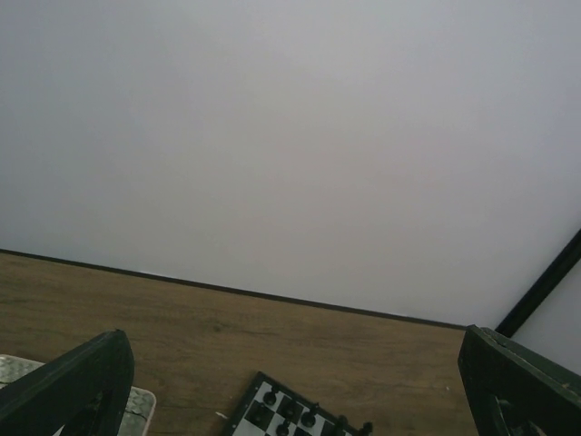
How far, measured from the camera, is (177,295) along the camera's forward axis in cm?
59.5

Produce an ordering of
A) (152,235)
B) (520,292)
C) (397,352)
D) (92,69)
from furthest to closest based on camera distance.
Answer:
(520,292)
(397,352)
(152,235)
(92,69)

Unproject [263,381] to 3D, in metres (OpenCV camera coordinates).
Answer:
(-0.042, 0.224, 0.493)

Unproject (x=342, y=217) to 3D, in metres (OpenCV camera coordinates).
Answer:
(0.090, -0.007, 0.664)

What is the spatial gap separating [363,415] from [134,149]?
52.2 cm

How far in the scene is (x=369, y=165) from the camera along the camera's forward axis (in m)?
0.622

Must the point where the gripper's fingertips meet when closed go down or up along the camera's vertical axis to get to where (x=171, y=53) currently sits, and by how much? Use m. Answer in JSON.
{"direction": "up", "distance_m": 0.261}

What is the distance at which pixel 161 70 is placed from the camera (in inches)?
19.04

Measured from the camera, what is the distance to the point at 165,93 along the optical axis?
498 millimetres

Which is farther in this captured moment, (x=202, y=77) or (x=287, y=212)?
(x=287, y=212)

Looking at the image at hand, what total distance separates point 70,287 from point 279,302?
347 mm

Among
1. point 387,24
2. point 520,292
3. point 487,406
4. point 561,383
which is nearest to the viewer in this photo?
point 561,383

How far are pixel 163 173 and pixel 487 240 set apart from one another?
67.1 cm

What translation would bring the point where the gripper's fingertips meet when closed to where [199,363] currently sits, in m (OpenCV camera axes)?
(-0.134, 0.166, 0.402)

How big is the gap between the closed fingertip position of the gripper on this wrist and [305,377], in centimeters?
49.6

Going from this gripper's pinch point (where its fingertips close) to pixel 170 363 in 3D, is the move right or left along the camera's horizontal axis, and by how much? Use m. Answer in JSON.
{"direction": "left", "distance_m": 0.169}

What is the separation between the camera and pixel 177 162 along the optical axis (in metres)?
0.551

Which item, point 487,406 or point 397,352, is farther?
point 397,352

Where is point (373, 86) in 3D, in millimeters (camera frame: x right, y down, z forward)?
(124, -210, 554)

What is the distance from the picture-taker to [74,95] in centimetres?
47.7

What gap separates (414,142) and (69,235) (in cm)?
59.8

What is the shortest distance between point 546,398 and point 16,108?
2.006 ft

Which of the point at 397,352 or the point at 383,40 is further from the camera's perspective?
the point at 397,352

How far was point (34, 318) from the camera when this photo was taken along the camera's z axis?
1.516 ft

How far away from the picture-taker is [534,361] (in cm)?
7.0

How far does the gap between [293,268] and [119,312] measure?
31.6cm

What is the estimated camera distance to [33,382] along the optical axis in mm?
65
